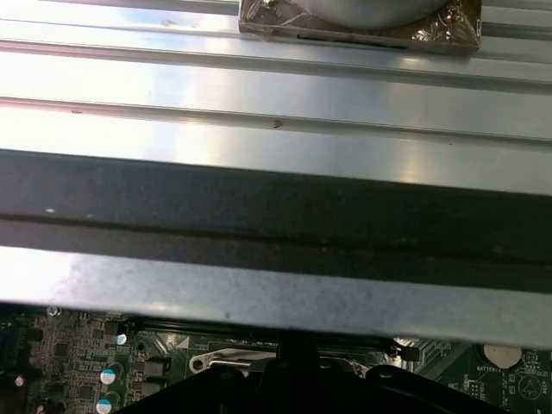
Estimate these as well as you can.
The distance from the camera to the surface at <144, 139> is 0.225 m.
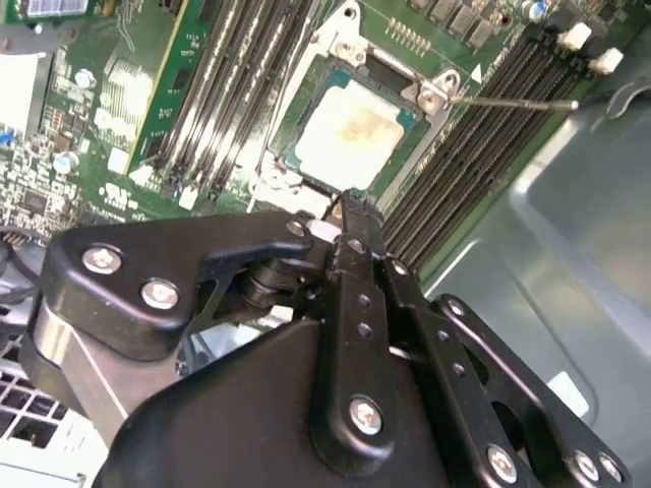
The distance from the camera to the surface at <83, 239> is 0.071 m.
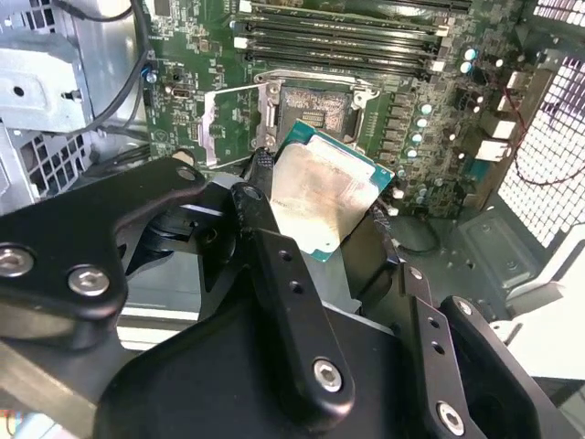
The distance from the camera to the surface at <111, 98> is 0.315 m.
